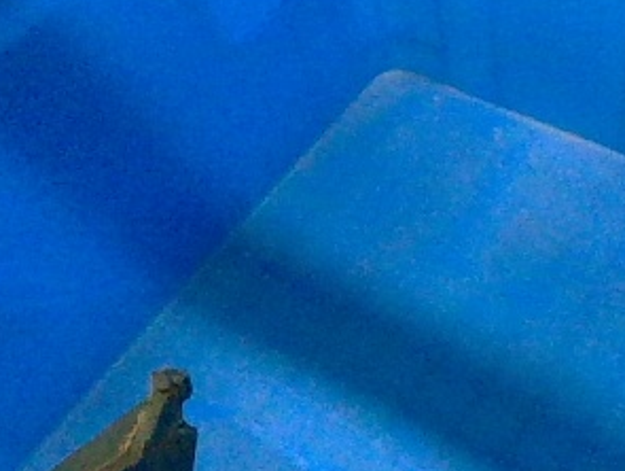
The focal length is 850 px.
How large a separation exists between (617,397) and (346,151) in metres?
0.17

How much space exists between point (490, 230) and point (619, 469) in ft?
0.38

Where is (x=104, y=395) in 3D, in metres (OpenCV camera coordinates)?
(-0.081, 0.064, 0.357)

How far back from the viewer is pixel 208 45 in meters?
0.33

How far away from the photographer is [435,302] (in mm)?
351

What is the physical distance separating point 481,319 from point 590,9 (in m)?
0.13

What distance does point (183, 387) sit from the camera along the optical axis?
103 mm

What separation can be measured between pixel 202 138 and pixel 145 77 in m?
0.04

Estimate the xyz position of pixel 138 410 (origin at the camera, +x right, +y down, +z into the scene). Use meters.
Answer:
(-0.019, 0.020, 0.100)

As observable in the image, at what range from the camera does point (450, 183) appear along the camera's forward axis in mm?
381

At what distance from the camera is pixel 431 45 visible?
0.40 meters

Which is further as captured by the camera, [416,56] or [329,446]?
[416,56]

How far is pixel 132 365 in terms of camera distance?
0.36 metres

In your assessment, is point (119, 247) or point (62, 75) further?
point (119, 247)

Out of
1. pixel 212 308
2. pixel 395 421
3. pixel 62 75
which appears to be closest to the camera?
pixel 62 75

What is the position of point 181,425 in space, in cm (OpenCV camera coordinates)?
(-1.5, 2.2, 10.2)

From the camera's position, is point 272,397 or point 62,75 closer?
point 62,75

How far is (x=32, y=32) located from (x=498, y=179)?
0.20 meters

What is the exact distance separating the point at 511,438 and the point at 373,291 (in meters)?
0.09

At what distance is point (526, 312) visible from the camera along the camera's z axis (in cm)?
33.8

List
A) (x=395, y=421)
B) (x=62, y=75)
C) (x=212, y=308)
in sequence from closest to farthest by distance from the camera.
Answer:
(x=62, y=75) → (x=395, y=421) → (x=212, y=308)

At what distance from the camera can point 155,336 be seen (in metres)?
0.37

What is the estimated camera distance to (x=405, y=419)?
32.6cm
